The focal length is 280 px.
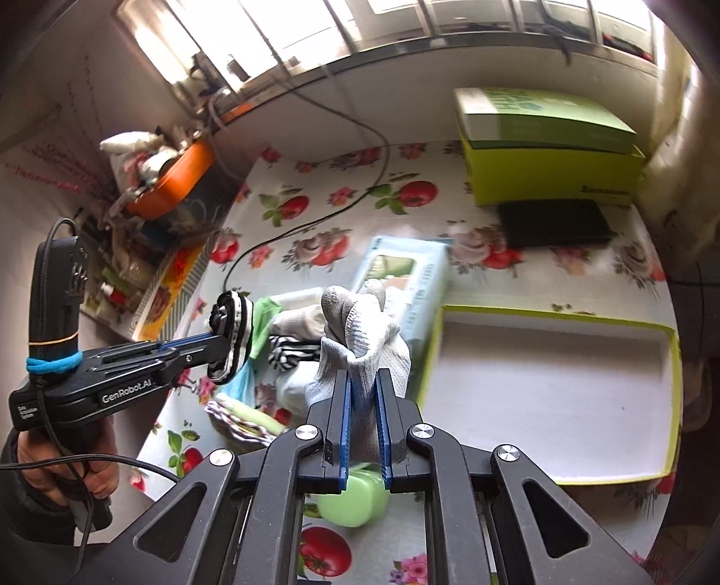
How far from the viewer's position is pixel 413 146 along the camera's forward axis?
47.5 centimetres

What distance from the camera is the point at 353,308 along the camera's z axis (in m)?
0.13

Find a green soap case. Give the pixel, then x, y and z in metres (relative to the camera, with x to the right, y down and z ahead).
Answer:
(356, 500), at (-0.003, 0.157, 0.184)

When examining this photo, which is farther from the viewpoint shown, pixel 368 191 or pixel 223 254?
pixel 223 254

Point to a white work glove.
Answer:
[360, 342]

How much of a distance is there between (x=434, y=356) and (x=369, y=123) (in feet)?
1.48

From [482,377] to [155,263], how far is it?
34.58 inches

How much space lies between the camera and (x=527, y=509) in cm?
4.3

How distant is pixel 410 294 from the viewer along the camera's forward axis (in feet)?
0.83

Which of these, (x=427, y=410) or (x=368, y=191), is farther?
(x=368, y=191)

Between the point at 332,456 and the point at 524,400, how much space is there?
0.744 feet

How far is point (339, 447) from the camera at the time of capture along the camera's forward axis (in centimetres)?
7.4

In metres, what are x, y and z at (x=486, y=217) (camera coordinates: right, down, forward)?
(0.176, -0.123, 0.342)

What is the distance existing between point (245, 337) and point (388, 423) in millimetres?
154

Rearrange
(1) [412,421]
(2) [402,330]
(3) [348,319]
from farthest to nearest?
(2) [402,330], (3) [348,319], (1) [412,421]

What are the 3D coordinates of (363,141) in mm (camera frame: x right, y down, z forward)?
(9, -338, 499)

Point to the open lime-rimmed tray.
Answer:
[671,405]

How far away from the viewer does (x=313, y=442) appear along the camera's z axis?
74mm

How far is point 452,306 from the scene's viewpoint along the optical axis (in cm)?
26.3

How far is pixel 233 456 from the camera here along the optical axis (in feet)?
0.21
